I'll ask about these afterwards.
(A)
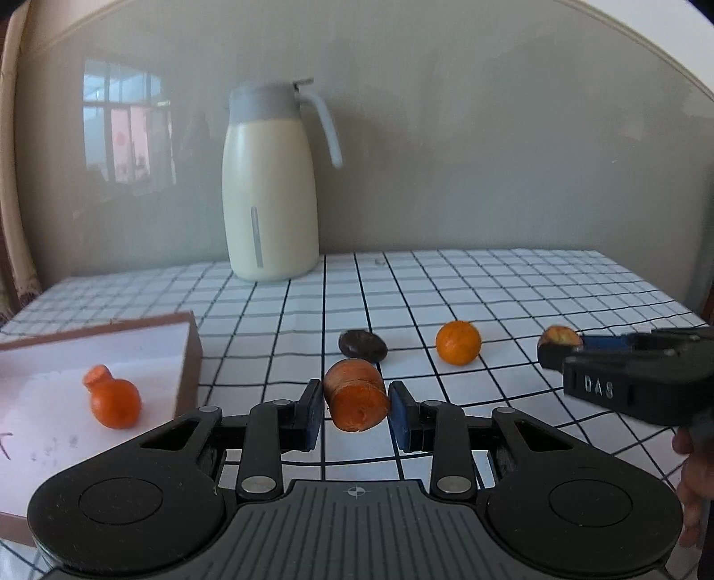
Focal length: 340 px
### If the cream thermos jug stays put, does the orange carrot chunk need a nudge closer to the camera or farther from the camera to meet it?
farther

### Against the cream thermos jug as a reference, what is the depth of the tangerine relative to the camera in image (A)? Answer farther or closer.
closer

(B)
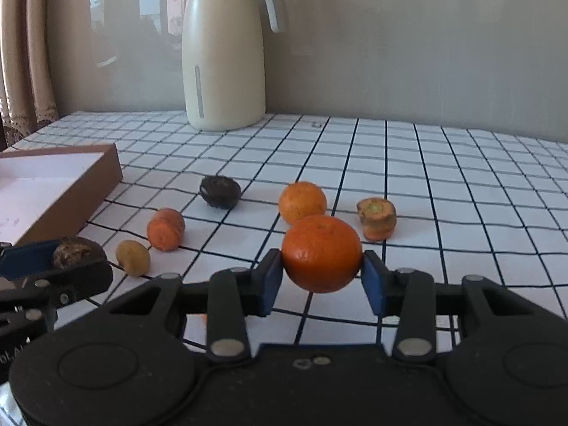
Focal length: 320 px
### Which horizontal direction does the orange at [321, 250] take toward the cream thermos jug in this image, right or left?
left

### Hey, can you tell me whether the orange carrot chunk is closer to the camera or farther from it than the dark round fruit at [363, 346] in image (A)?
closer

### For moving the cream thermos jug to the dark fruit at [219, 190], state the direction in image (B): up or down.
down

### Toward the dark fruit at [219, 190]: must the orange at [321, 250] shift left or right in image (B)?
left

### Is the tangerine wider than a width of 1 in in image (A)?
yes

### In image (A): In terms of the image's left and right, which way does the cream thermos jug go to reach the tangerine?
right

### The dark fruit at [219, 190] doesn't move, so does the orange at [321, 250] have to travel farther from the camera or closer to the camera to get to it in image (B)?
farther

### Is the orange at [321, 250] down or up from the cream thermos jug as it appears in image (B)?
down

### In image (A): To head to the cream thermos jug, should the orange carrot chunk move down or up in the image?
up

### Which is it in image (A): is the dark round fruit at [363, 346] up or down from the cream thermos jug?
down

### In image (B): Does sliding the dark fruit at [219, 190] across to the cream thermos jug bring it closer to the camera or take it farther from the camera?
farther

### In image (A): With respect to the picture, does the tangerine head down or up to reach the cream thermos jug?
up

